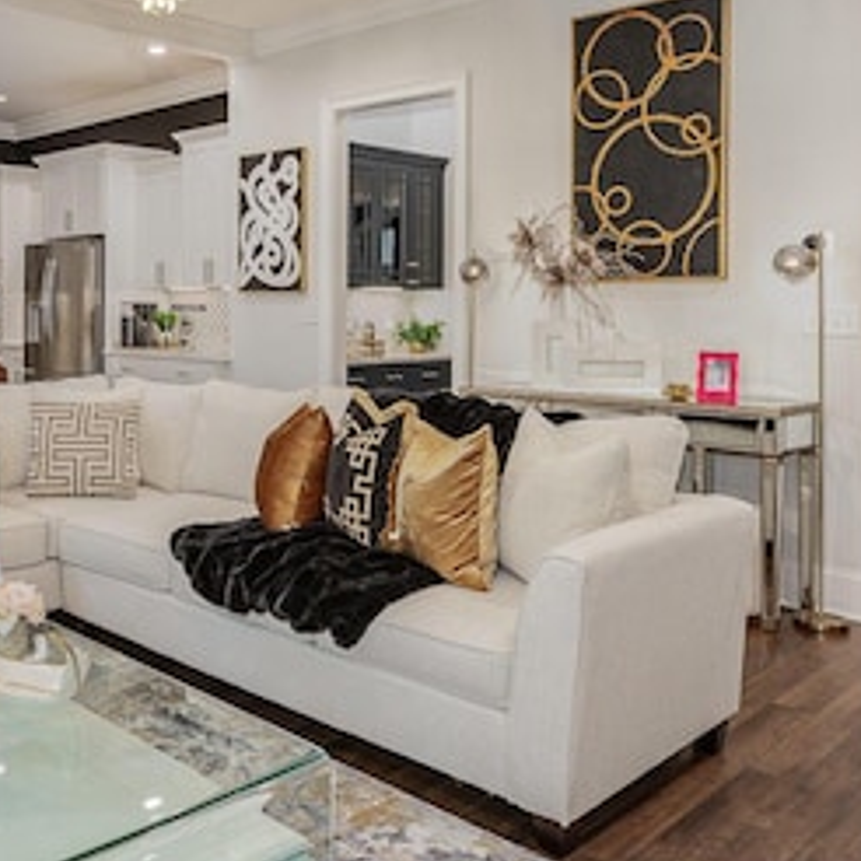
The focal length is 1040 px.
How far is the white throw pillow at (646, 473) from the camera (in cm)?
295.1
